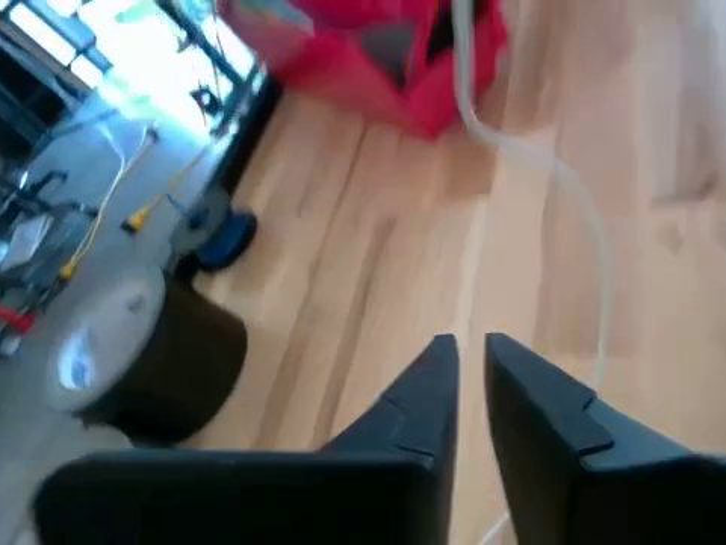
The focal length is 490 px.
- What's the depth of pixel column 549, row 102 in this frame?
- 33.0 cm
- Camera-to-pixel column 421, row 188 range?
- 35.6 cm
- If I'm looking through this camera, how far away is pixel column 271, row 327?
- 36.5 cm
- Who is nearer to the camera, pixel column 632, row 70 or pixel column 273, row 276?
- Pixel column 632, row 70
- I need to know: is pixel column 543, row 217 over 60 cm from the camera?
- No
